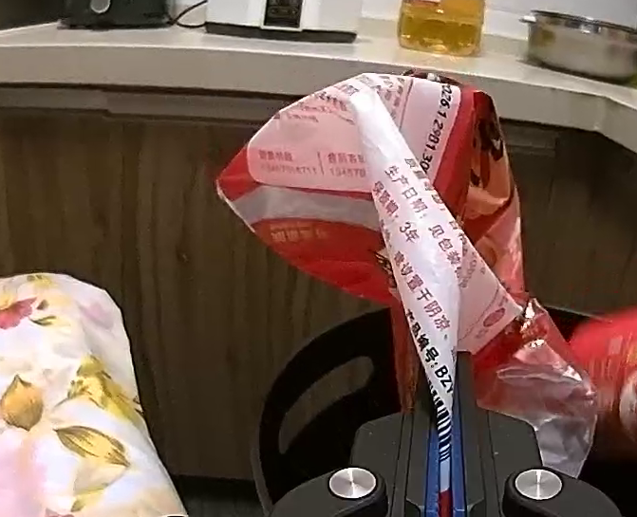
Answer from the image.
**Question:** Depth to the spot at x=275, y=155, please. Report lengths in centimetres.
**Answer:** Close to 14.0 cm.

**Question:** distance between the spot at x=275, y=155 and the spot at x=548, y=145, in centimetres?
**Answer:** Roughly 64.7 cm in a straight line.

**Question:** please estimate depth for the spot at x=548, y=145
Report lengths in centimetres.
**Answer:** Estimated at 69.7 cm.

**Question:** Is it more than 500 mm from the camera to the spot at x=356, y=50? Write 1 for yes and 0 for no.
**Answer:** 1

